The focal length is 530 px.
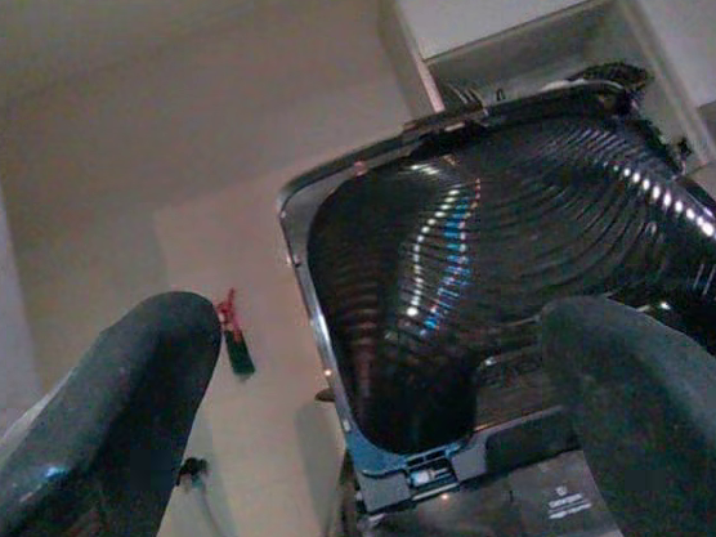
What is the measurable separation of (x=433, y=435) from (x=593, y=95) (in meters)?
0.486

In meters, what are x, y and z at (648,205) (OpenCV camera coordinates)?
(0.317, -0.069, 0.582)

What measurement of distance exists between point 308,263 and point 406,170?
0.169 m

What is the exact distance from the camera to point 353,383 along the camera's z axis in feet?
1.893

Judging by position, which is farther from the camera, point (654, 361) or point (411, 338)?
point (411, 338)

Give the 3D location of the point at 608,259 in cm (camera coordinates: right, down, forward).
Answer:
(26.9, -0.9, 57.3)

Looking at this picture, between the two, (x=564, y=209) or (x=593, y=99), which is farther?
(x=593, y=99)

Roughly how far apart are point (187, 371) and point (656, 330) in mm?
74

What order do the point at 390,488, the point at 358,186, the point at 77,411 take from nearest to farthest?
the point at 77,411
the point at 390,488
the point at 358,186

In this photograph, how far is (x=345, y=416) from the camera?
1.891 ft

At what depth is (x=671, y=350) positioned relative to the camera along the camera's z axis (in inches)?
2.91

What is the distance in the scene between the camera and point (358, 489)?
57.1 centimetres

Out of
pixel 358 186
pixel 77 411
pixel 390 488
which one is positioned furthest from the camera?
pixel 358 186

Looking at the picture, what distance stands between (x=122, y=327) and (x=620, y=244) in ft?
1.941

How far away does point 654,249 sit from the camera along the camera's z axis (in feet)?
1.873

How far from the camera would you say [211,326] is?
0.098m

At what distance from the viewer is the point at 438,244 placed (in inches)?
23.71

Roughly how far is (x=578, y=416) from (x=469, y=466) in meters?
0.516

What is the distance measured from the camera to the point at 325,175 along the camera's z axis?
68.3cm

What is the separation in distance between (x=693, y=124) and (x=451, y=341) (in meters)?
1.159

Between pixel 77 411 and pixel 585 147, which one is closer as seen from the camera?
pixel 77 411

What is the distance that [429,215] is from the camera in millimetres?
620

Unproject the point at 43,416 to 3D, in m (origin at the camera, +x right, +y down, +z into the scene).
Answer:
(-0.038, 0.018, 0.061)
